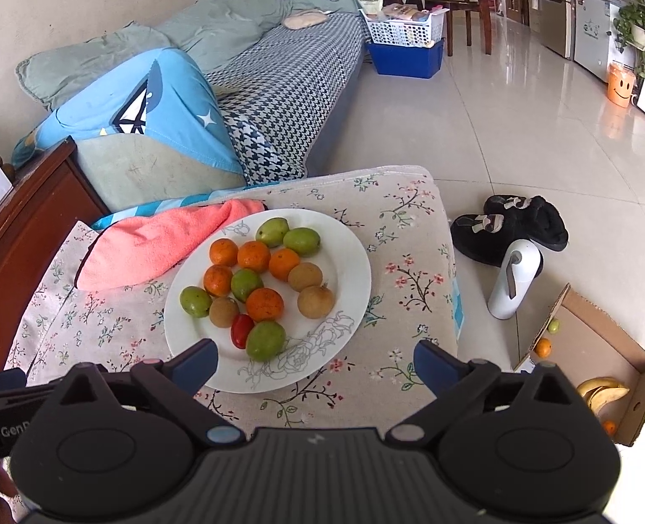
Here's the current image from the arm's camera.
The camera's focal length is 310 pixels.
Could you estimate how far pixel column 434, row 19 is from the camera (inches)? 43.6 inches
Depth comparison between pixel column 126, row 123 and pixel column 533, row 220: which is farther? pixel column 533, row 220
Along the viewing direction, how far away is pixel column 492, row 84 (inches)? 49.7 inches
